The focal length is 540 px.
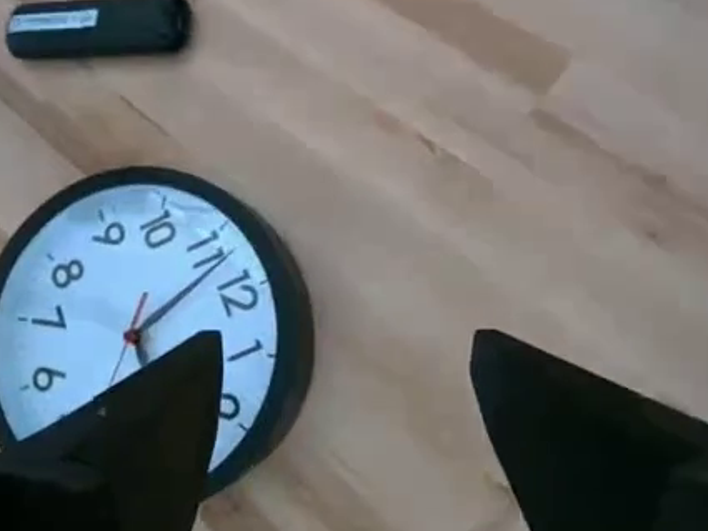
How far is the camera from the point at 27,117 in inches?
14.63

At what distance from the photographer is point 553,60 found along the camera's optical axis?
0.330 metres

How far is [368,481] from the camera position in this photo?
304 mm

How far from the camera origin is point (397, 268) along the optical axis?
32.1 centimetres

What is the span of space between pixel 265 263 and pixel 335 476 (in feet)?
0.418

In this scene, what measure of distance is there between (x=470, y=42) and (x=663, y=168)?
132mm

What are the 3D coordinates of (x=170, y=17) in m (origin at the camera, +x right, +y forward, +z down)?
(-0.123, 0.349, -0.166)

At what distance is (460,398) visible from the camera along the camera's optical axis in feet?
1.001

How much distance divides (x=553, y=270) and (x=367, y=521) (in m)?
0.174

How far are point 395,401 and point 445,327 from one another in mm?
51

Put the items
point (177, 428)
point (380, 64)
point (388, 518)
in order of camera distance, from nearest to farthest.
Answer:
point (177, 428), point (388, 518), point (380, 64)

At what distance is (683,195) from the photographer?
0.309 meters

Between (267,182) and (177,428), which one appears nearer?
(177,428)

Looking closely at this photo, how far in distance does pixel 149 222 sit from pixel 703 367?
12.46 inches

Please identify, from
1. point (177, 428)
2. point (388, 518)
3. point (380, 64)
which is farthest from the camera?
point (380, 64)

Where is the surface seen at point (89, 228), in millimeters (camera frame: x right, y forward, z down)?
(-166, 324, -23)

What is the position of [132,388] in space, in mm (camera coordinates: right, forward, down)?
(-31, 73, 17)

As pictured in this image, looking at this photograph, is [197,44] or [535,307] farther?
[197,44]

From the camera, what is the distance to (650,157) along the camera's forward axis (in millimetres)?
314

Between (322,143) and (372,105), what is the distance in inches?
1.54

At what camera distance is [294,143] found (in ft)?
1.121

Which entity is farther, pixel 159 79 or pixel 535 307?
pixel 159 79

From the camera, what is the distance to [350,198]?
1.088 ft
